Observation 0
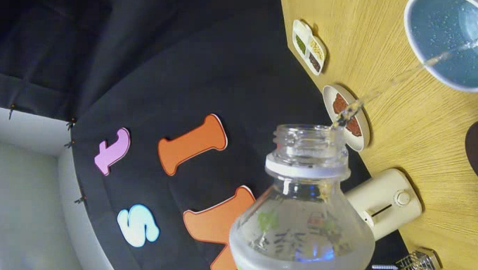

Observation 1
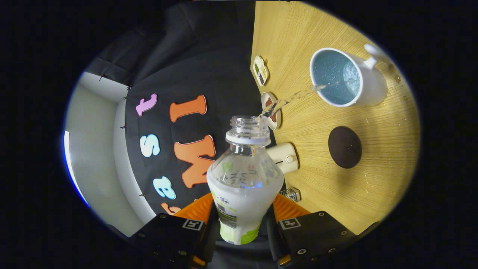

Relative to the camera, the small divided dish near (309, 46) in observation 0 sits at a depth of 545 mm.
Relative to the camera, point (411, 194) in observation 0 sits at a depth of 294 mm.
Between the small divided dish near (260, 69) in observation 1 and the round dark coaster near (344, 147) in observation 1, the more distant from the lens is the small divided dish.
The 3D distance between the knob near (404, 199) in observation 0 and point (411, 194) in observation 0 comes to 18 mm.
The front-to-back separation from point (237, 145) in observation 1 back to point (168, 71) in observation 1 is 714 mm.
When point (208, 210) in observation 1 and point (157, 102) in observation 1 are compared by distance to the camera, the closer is point (208, 210) in observation 1.
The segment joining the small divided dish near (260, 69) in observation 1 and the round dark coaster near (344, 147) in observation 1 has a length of 549 mm.
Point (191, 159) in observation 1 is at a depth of 721 mm.
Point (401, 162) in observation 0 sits 343 mm from the camera.
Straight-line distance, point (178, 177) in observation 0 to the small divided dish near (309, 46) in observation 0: 660 mm.
